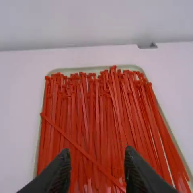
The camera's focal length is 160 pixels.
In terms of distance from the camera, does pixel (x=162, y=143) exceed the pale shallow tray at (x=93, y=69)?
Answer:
no
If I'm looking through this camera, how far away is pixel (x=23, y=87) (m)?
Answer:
Looks like 0.392 metres.
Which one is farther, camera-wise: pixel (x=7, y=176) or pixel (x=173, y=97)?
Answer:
That would be pixel (x=173, y=97).
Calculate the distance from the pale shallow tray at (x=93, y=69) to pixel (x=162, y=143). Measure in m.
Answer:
roughly 0.255 metres
